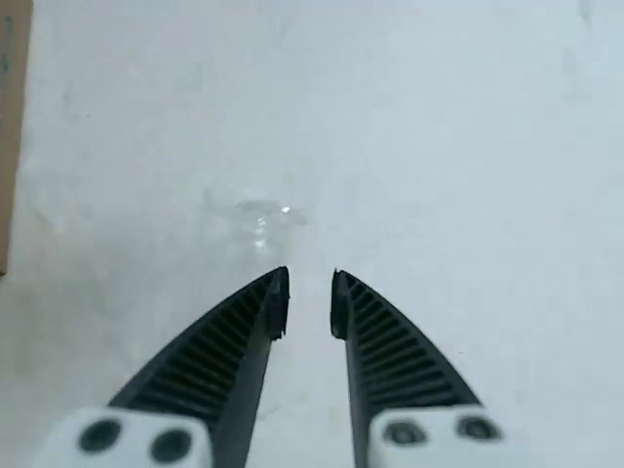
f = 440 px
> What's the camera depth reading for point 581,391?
Approx. 10.5 inches
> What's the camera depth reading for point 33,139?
Approx. 9.3 inches
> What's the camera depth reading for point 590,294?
Approx. 11.4 inches
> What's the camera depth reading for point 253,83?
Approx. 11.2 inches
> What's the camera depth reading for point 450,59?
Approx. 13.3 inches
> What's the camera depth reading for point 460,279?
Approx. 10.6 inches
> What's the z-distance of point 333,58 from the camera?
Approx. 12.1 inches
